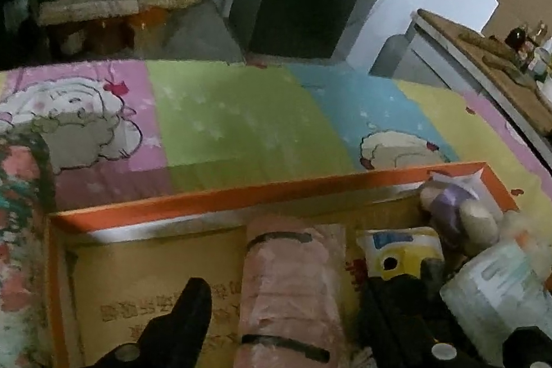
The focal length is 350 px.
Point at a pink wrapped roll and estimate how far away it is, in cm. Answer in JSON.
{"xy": [289, 342], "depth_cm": 11.3}
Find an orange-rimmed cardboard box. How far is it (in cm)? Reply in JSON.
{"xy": [202, 199], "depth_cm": 15.0}
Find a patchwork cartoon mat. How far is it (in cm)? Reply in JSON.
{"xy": [230, 118], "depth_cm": 24.0}
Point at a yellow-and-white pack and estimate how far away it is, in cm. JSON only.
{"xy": [396, 253], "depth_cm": 16.7}
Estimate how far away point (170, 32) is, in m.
0.831
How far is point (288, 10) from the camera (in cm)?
170.4
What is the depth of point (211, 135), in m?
0.223
